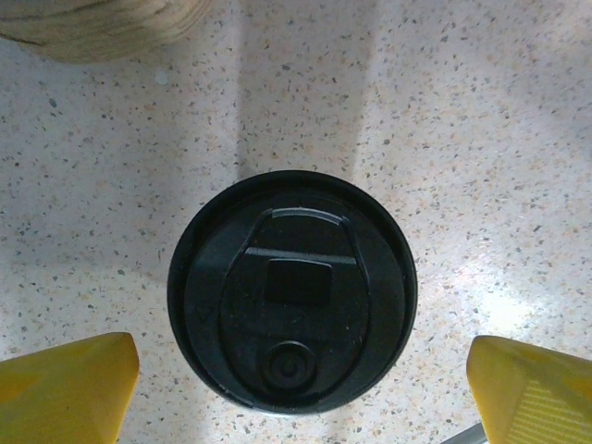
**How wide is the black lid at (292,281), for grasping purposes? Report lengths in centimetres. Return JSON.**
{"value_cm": 8.4}

